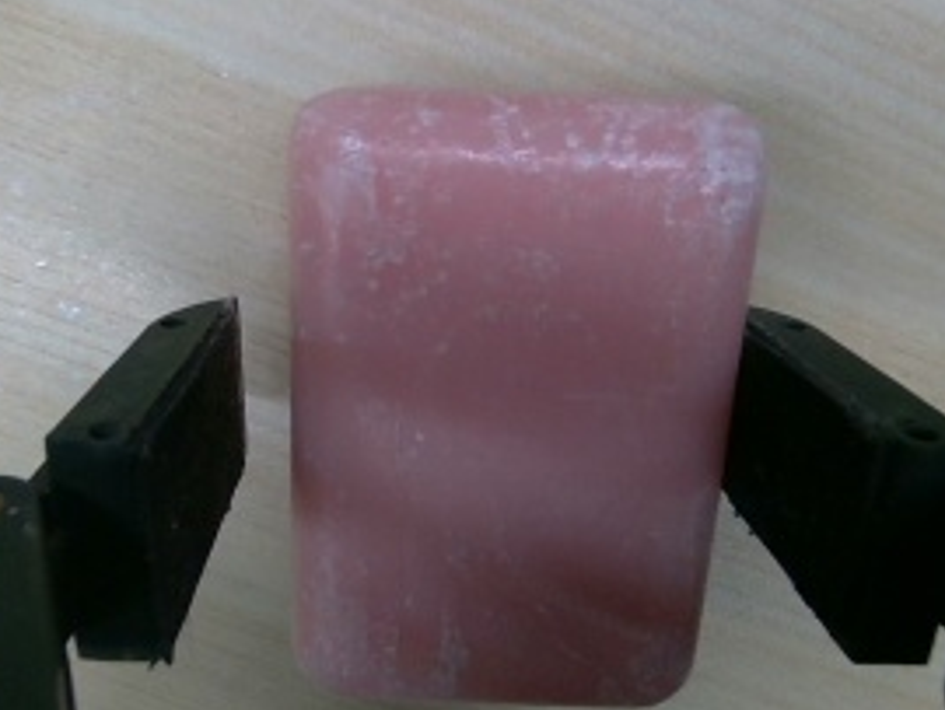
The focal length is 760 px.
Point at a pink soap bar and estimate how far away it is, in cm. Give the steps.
Location: (526, 225)
Endpoints: (294, 390), (731, 405)
Size in pixels = √((731 - 294)² + (405 - 390)²) = 437 px
Physical size ≈ 4.5 cm
Distance = focal length · physical size / size in pixels = 760 · 4.5 / 437 = 7.8 cm
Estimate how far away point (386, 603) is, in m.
0.083
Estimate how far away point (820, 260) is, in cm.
11.1
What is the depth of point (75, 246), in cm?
11.5
